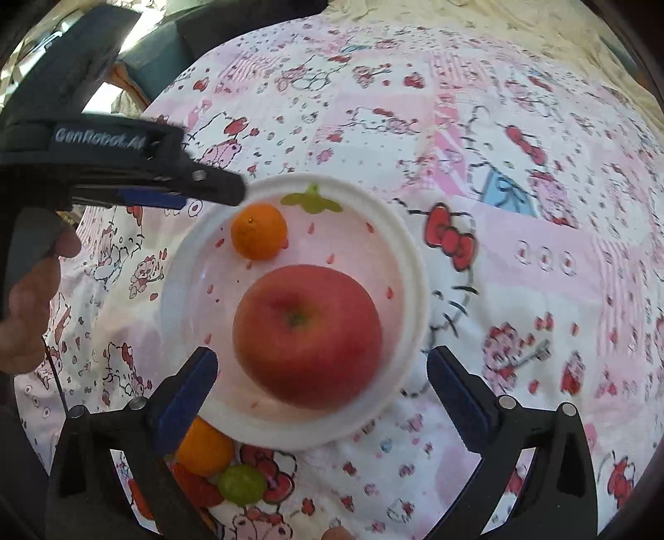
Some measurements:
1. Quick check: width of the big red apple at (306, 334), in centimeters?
Approximately 7.6 cm
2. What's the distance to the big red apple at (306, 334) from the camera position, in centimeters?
Approximately 10.8 cm
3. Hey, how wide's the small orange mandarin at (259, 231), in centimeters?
Approximately 4.3 cm
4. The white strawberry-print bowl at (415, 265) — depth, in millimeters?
Approximately 154 mm
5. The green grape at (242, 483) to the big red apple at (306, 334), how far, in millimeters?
Approximately 116 mm
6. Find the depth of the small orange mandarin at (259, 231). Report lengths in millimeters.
Approximately 176 mm
